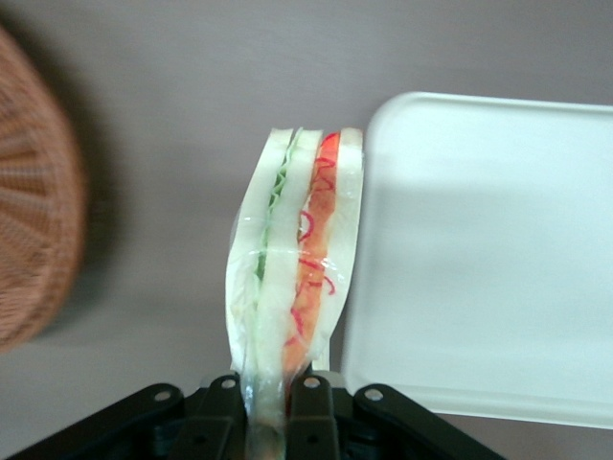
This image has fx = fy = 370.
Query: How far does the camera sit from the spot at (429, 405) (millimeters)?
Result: 338 millimeters
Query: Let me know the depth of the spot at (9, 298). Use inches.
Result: 12.2 inches
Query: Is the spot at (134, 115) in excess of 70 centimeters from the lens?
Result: no
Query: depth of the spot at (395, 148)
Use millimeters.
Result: 276 millimeters
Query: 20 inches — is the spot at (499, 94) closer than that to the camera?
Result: yes
